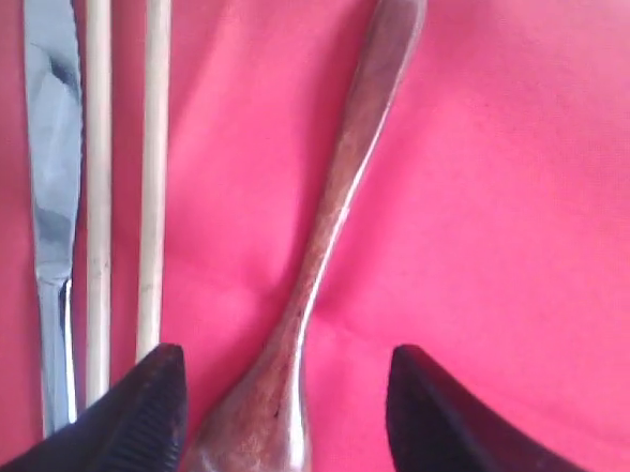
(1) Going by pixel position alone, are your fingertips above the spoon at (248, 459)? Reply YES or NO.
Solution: YES
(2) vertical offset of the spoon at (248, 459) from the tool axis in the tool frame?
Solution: down 4.7 cm
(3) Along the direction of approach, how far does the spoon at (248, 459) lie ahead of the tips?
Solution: 2.8 cm
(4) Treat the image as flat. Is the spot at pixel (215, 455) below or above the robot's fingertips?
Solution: below
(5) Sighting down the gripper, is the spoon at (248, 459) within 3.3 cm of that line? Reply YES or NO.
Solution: NO
